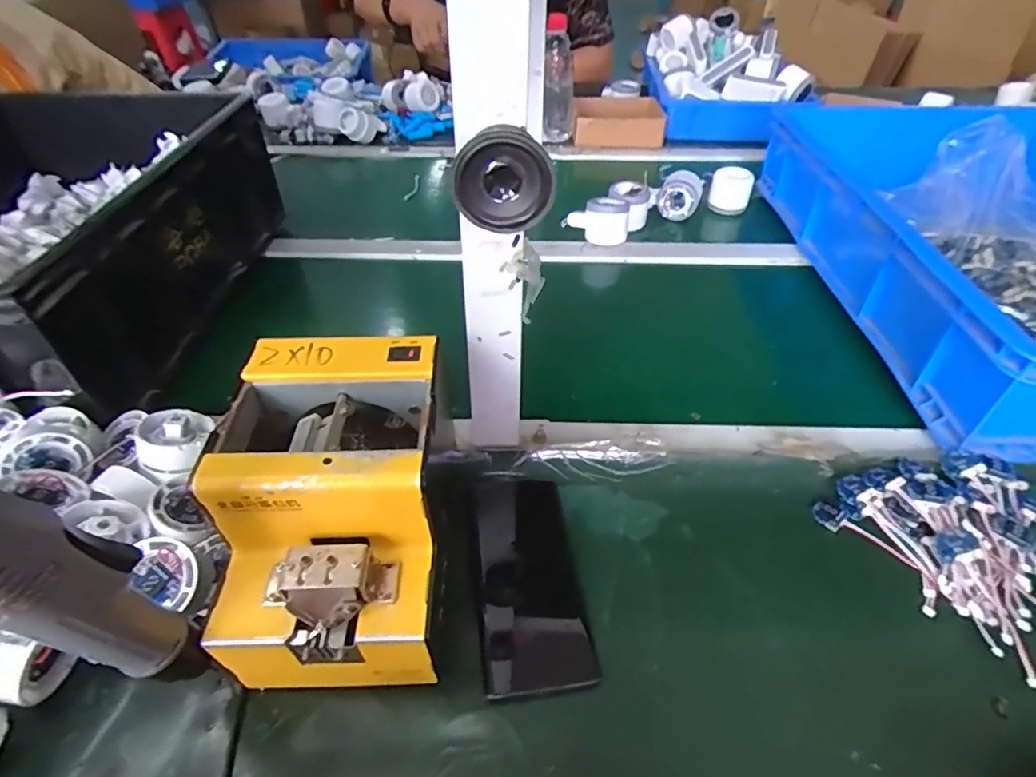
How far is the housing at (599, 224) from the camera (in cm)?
76.5
